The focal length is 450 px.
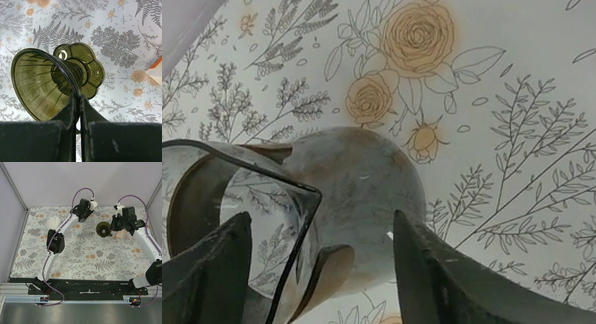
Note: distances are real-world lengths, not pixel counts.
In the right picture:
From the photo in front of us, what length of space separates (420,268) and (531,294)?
0.02 metres

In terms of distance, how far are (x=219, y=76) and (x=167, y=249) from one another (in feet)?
0.49

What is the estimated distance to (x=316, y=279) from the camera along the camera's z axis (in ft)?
0.48

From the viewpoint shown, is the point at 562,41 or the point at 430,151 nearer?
the point at 562,41

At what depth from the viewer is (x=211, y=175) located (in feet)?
0.55

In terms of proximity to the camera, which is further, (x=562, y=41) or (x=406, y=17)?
(x=406, y=17)

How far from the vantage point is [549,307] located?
0.08 metres

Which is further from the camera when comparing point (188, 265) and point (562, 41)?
point (562, 41)

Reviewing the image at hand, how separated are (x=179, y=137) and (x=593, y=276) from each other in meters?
0.26

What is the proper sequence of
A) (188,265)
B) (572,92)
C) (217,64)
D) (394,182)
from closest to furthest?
(188,265)
(572,92)
(394,182)
(217,64)

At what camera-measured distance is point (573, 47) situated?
213mm

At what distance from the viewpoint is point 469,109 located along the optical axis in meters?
0.23

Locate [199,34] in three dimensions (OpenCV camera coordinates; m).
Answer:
(-0.121, -0.086, 0.288)

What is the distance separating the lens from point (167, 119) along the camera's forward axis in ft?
0.98

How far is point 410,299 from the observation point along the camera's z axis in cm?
10.5

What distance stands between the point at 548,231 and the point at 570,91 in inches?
2.60

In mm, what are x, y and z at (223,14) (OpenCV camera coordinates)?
(-101, -97, 279)

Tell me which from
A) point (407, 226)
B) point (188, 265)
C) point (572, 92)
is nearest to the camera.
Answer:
point (188, 265)

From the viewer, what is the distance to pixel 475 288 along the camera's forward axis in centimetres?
8.8

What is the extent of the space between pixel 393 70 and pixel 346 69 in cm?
2.8

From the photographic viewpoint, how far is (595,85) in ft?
0.69

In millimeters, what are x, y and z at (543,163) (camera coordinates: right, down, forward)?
(77, 1, 219)
